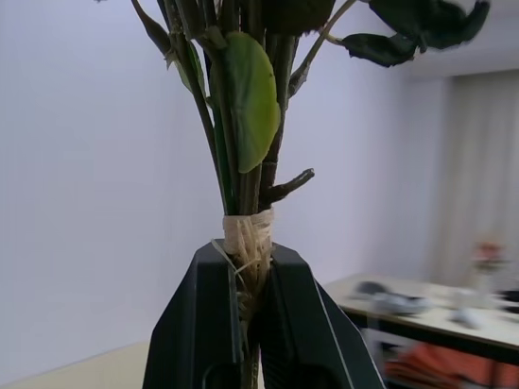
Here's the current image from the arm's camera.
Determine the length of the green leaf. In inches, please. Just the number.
1.0

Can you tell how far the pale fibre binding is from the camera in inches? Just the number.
3.1

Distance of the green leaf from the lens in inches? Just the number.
3.0

